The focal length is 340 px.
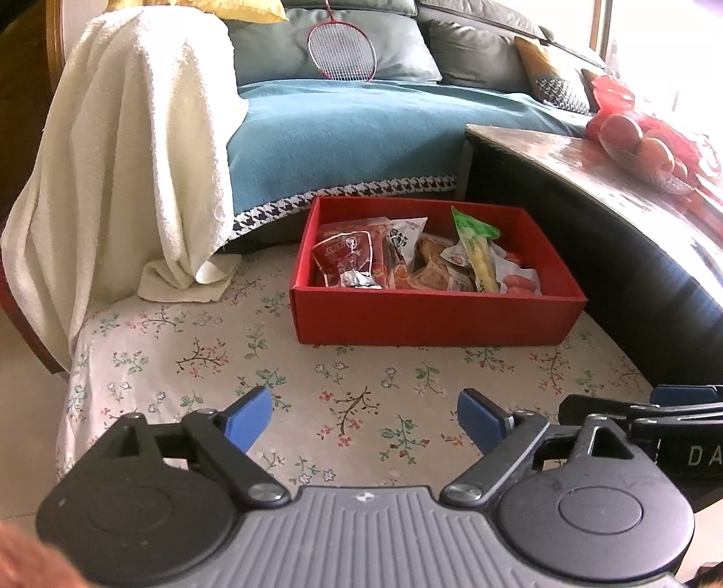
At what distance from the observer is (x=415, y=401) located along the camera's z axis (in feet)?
0.93

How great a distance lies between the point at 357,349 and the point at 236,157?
271mm

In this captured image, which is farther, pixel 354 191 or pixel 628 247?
pixel 354 191

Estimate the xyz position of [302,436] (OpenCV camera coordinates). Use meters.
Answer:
(-0.050, 0.098, 0.254)

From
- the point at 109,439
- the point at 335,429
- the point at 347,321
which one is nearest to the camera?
the point at 109,439

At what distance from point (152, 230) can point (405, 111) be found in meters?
0.39

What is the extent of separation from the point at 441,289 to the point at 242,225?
0.765ft

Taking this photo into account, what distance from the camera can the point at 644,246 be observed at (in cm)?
26.2

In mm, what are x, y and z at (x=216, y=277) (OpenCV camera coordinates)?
(-176, -43, 372)

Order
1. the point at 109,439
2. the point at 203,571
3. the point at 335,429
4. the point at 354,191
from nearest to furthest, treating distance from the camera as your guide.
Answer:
the point at 203,571
the point at 109,439
the point at 335,429
the point at 354,191

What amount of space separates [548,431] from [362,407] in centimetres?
20.3

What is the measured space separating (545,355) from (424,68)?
1.03m

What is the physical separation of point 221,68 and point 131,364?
1.166ft

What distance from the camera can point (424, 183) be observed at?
0.47 meters

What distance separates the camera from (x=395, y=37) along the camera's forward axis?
0.80 metres

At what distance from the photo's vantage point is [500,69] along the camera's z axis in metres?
0.99

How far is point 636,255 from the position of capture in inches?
10.91

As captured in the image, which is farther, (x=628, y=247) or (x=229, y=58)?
(x=229, y=58)

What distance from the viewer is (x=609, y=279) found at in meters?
0.33

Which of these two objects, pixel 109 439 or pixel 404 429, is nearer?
pixel 109 439

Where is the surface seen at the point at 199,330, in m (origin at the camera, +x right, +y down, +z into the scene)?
(-0.173, 0.018, 0.326)

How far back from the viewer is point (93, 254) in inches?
11.69

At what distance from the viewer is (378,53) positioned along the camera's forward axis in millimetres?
779
